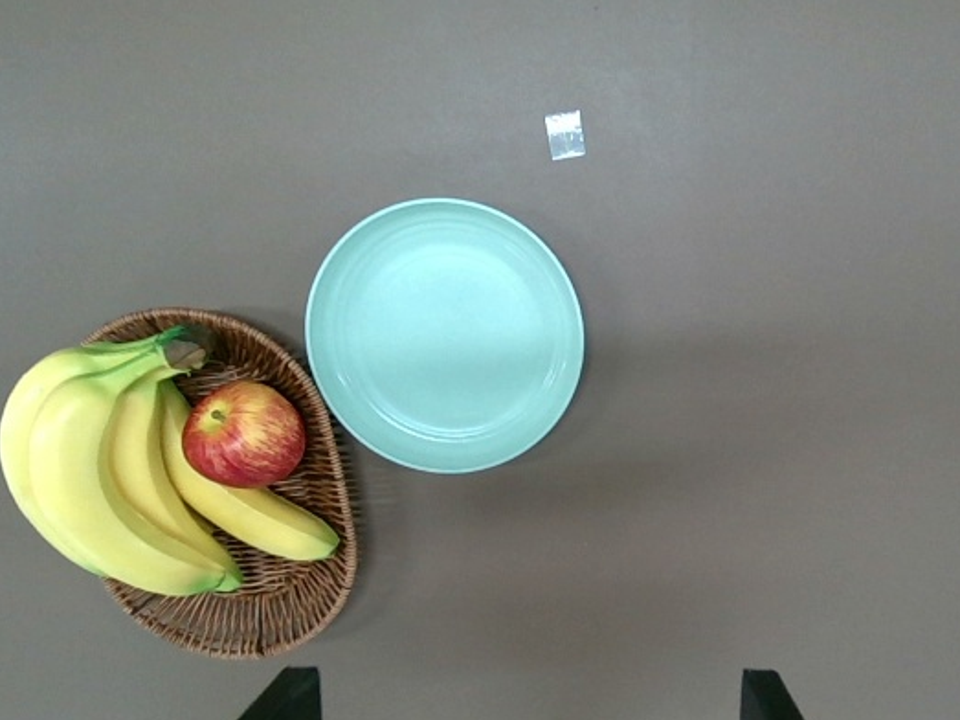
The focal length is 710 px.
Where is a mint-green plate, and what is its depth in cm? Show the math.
Location: (445, 326)
Opposite edges: (307, 335), (582, 335)
Size in pixels = 582 - 307 = 275 px
Physical size ≈ 19.7 cm
Depth = focal length × physical size / size in pixels = 710 × 19.7 / 275 = 50.9 cm
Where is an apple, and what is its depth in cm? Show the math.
Location: (245, 436)
Opposite edges: (193, 409), (298, 461)
Size in pixels = √((298 - 193)² + (461 - 409)²) = 117 px
Physical size ≈ 7.8 cm
Depth = focal length × physical size / size in pixels = 710 × 7.8 / 117 = 47.3 cm
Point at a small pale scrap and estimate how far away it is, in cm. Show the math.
Location: (566, 136)
Opposite edges: (562, 113), (569, 156)
Size in pixels = √((569 - 562)² + (156 - 113)²) = 44 px
Physical size ≈ 2.9 cm
Depth = focal length × physical size / size in pixels = 710 × 2.9 / 44 = 46.8 cm
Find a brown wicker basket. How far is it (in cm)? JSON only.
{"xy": [285, 601], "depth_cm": 57.6}
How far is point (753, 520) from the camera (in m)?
0.574
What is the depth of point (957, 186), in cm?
50.3
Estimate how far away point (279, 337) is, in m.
0.531
